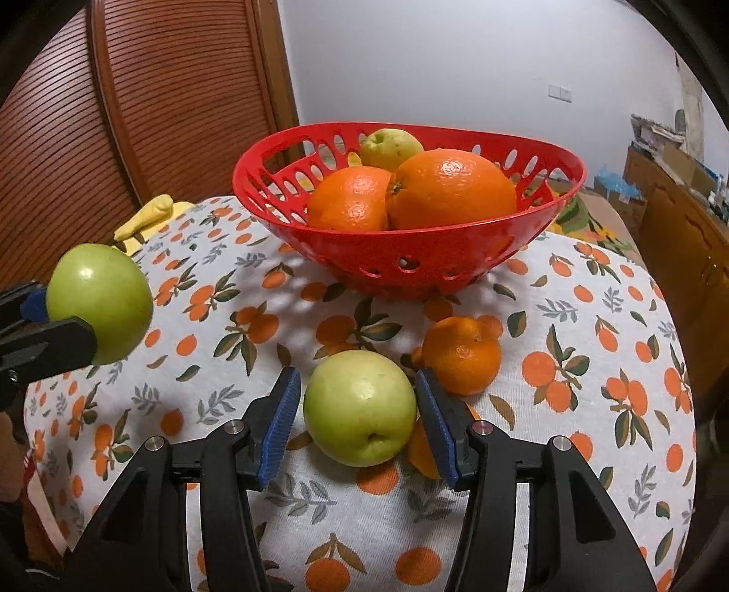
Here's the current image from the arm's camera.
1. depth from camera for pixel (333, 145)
25.6 cm
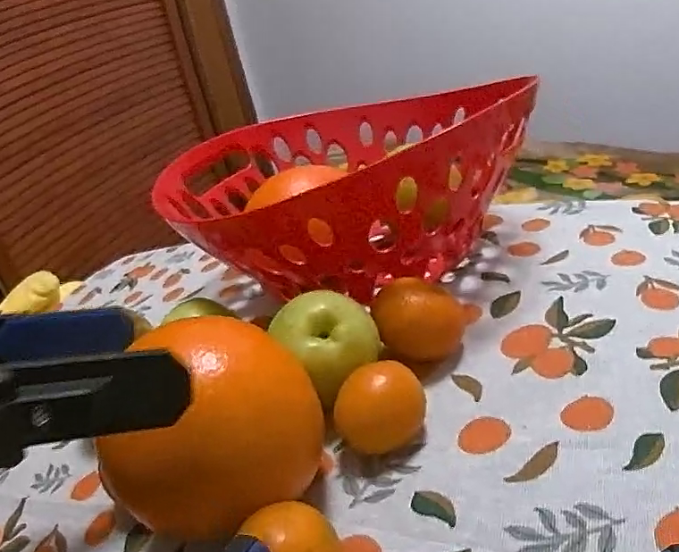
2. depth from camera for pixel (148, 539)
20.8 cm
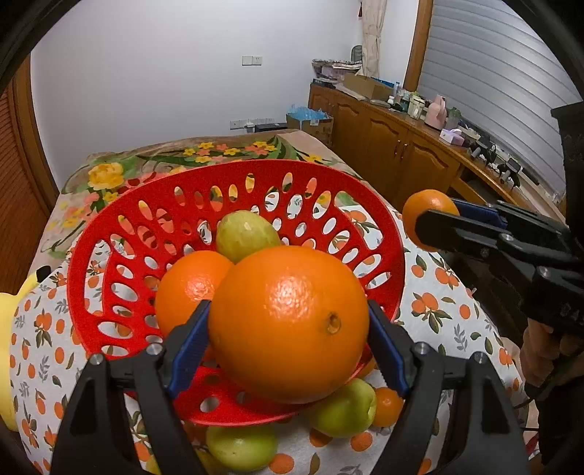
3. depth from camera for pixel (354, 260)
18.4 cm
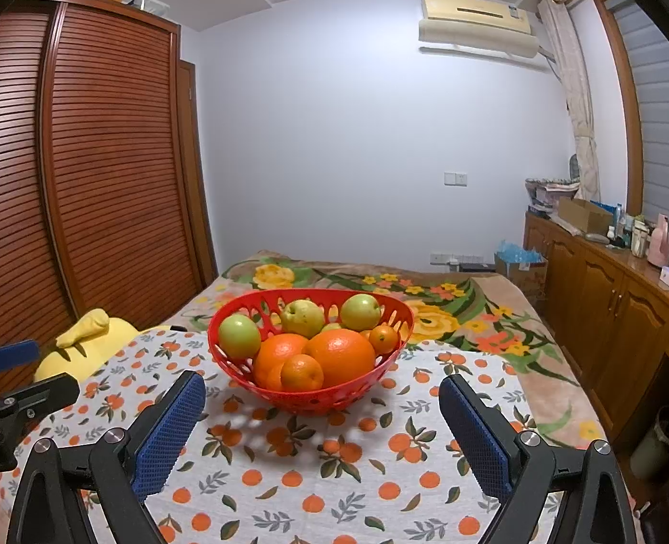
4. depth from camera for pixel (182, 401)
8.7 cm
